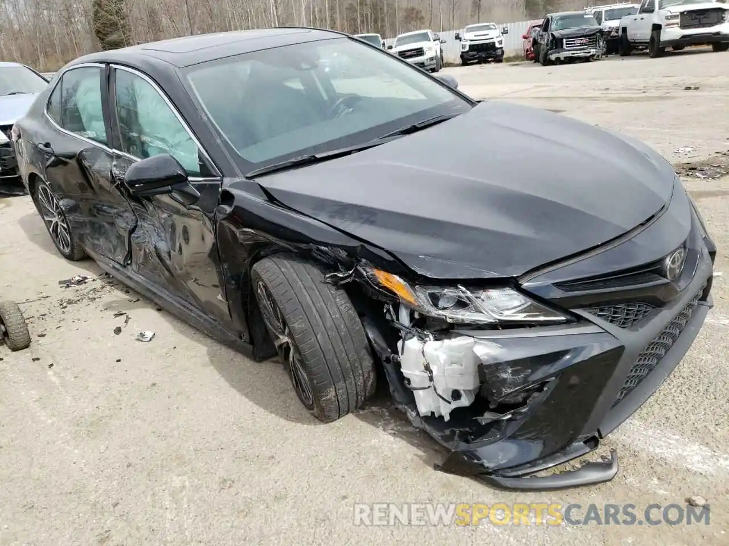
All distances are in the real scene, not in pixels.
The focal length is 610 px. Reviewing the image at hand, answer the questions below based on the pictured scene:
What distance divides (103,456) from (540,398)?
5.95 feet

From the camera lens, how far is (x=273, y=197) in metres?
2.38

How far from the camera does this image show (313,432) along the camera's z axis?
2.52m

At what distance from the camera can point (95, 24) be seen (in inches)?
1463

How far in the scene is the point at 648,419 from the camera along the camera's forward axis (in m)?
2.35

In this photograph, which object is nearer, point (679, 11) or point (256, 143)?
point (256, 143)

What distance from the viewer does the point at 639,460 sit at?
215 cm

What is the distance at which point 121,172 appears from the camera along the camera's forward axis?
3.31 meters

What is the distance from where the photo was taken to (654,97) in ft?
32.7

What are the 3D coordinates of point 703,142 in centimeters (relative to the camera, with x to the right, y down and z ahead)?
(360, -139, 648)

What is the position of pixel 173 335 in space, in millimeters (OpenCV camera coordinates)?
(-1118, 368, 3562)

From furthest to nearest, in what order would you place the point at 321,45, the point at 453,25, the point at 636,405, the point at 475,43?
the point at 453,25 > the point at 475,43 > the point at 321,45 > the point at 636,405

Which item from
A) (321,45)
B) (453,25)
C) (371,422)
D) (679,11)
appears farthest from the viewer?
(453,25)

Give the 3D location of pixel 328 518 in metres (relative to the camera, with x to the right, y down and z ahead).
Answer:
(-0.12, 0.84, 2.08)

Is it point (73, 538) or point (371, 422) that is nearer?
point (73, 538)

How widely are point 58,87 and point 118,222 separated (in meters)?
1.52

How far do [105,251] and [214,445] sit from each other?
2.01m

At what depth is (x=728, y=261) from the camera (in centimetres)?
360

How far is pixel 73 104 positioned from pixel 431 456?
3.41 metres

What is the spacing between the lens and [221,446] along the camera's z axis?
8.27ft

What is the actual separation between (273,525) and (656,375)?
1.42 m

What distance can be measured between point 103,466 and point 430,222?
5.47ft

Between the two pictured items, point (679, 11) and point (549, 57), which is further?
point (549, 57)
